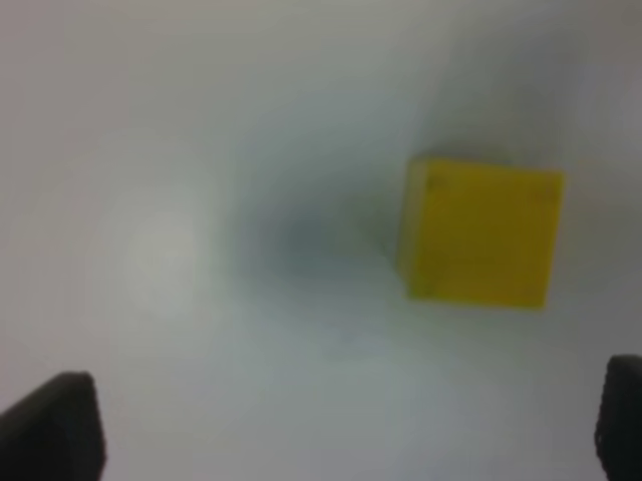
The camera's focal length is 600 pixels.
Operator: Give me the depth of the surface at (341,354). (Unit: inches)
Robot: About 8.3 inches
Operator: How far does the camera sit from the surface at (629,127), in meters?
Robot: About 0.203 meters
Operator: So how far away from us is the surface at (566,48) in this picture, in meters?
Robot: About 0.201 meters
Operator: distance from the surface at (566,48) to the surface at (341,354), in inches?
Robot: About 5.0 inches
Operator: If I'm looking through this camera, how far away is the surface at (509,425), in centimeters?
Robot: About 21.2 centimeters
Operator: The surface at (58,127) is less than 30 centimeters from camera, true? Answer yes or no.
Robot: Yes
